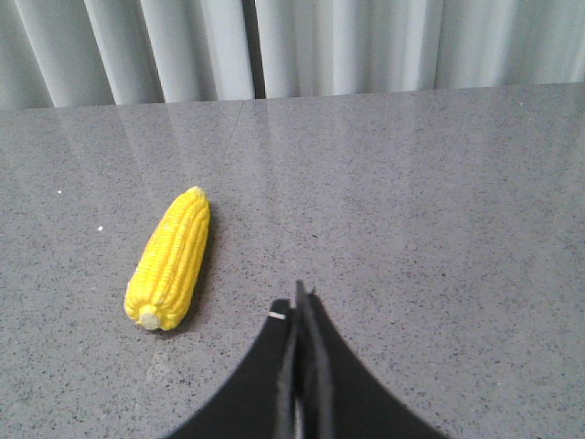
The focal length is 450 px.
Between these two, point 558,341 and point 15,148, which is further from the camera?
point 15,148

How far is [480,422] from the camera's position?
289 millimetres

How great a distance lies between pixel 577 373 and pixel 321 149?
37.6 cm

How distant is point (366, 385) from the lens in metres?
0.075

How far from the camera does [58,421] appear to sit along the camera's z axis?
309 millimetres

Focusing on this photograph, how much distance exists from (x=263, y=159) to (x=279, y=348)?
50.8 cm

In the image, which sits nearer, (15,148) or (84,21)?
(15,148)

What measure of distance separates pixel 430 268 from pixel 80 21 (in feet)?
2.125

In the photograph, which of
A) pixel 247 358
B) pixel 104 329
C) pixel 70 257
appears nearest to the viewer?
pixel 247 358

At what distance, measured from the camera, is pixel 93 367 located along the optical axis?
1.123 feet

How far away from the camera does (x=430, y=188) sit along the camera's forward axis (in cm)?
50.4

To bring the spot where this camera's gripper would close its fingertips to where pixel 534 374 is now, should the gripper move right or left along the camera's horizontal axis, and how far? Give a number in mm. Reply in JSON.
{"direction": "right", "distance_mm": 165}

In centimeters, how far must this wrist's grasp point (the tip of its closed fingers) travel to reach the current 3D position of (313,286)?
28.2

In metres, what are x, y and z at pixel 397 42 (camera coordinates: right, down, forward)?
(0.167, -0.258, 0.702)

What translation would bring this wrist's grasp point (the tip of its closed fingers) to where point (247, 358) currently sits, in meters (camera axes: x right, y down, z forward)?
(-0.011, -0.004, -0.032)

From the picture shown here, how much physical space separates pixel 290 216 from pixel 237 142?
19.5 cm

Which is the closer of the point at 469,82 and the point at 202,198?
the point at 202,198

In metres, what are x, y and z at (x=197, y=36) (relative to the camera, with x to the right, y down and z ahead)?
(-0.145, -0.273, 0.716)

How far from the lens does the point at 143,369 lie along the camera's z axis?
338 millimetres

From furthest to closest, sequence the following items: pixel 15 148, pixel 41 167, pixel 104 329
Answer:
pixel 15 148, pixel 41 167, pixel 104 329

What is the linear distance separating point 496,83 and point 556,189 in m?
0.307

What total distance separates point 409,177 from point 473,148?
0.359ft

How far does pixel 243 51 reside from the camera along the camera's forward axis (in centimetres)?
70.5

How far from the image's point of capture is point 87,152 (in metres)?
0.632

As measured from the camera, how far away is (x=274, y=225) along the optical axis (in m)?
0.470

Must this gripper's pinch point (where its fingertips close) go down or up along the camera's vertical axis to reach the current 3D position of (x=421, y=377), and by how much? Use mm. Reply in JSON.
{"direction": "down", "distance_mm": 86}

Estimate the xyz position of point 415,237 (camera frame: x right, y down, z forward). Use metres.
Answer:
(0.122, 0.028, 0.438)
